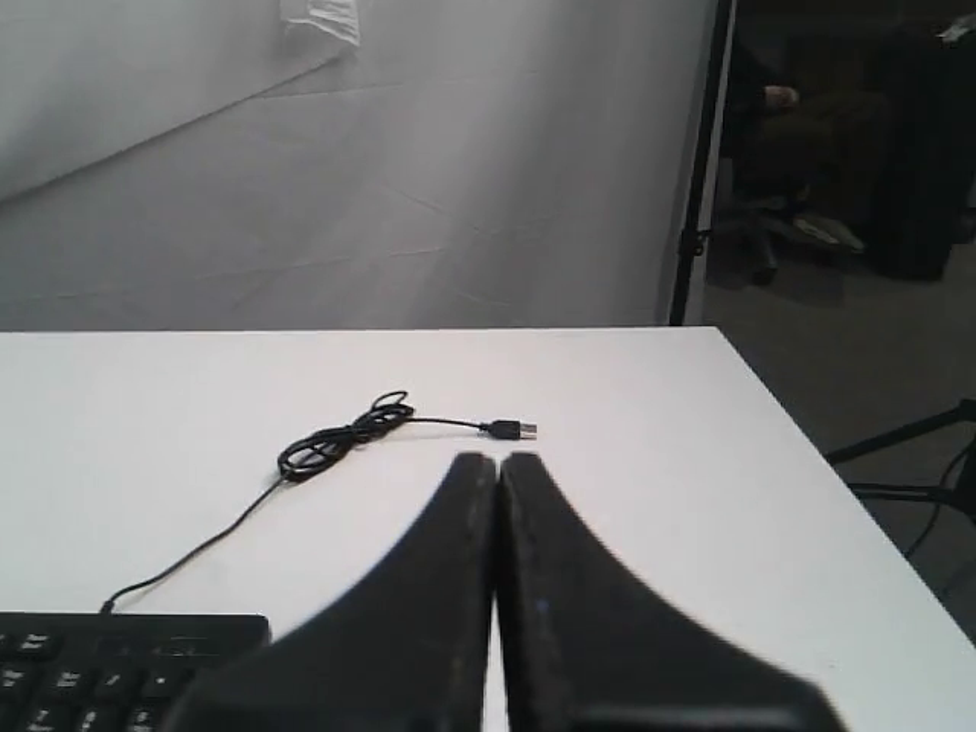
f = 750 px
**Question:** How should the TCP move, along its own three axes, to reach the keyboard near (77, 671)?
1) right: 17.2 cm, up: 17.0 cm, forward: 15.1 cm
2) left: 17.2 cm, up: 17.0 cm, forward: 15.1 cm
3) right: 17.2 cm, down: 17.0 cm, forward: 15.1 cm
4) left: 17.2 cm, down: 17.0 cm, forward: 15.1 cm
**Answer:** 4

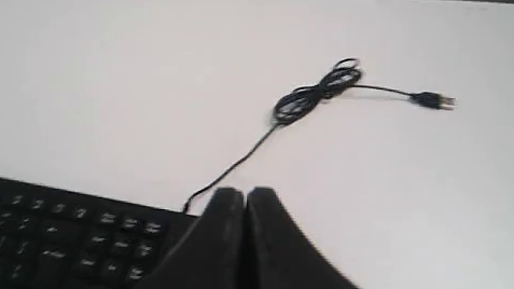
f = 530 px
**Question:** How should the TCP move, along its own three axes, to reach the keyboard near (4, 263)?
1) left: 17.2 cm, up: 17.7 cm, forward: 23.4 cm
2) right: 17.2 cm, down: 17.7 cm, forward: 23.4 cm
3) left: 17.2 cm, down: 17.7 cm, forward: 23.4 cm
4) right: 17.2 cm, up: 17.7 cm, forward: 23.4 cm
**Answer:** 3

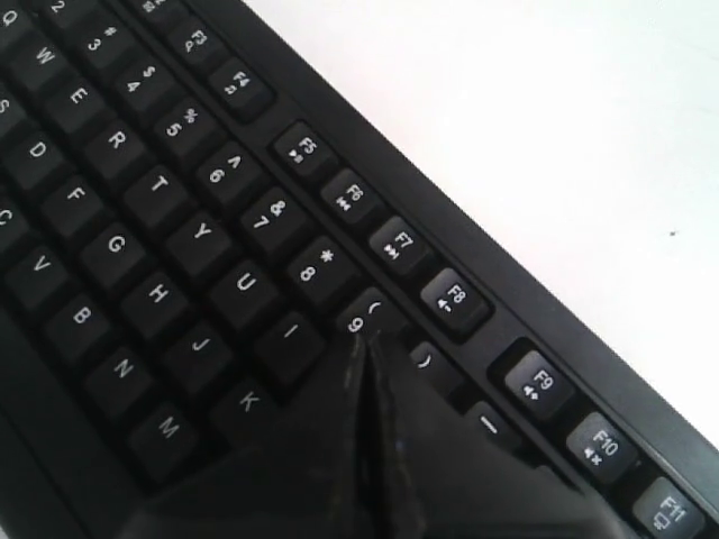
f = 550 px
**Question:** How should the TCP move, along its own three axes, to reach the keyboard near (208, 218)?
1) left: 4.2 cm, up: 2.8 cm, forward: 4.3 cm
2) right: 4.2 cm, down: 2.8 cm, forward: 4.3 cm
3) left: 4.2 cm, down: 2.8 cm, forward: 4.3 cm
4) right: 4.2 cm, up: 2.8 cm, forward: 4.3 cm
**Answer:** 1

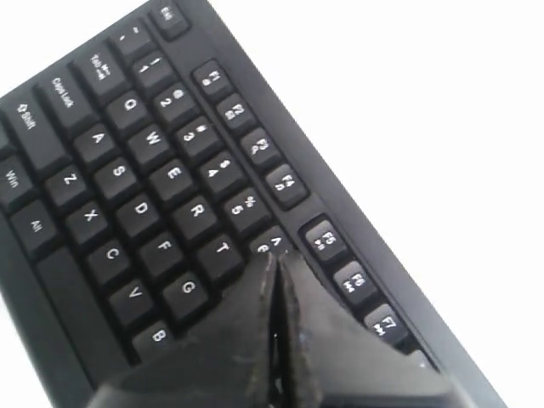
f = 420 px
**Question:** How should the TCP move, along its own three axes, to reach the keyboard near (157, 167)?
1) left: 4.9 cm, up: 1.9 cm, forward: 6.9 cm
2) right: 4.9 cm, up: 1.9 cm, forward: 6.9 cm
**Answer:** 1

